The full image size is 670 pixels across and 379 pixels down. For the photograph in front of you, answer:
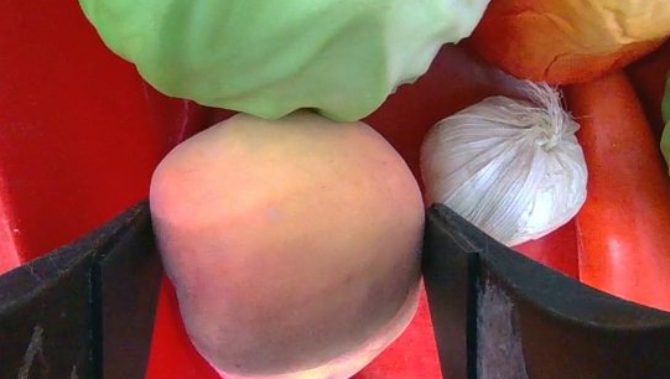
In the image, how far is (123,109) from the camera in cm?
16.1

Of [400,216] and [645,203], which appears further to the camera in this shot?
[645,203]

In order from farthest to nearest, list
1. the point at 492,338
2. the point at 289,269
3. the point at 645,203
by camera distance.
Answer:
1. the point at 645,203
2. the point at 289,269
3. the point at 492,338

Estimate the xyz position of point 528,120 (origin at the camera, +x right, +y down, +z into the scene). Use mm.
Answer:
(52, -19, 145)

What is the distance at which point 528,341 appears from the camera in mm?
71

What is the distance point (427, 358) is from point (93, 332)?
14.5cm

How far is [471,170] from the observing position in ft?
0.479

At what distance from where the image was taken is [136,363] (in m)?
0.115

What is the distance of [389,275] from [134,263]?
0.182ft

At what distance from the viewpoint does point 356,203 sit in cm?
11.7

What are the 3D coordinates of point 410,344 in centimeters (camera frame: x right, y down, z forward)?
(2.8, 5.8, 20.7)

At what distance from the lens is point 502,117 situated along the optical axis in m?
0.149

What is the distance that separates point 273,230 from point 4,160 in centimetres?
6.1

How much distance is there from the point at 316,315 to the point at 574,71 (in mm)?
89

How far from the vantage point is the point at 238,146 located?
118 mm

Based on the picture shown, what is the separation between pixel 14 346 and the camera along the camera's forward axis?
0.223 ft

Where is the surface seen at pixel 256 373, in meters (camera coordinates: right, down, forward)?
(-0.018, 0.041, 0.122)

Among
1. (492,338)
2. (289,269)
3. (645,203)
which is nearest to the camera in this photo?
(492,338)

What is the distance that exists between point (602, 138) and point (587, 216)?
25 millimetres

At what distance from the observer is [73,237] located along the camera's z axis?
0.443 feet

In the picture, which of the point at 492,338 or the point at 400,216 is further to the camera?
the point at 400,216

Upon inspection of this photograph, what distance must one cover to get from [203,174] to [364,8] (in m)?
0.051

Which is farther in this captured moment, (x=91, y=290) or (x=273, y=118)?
(x=273, y=118)
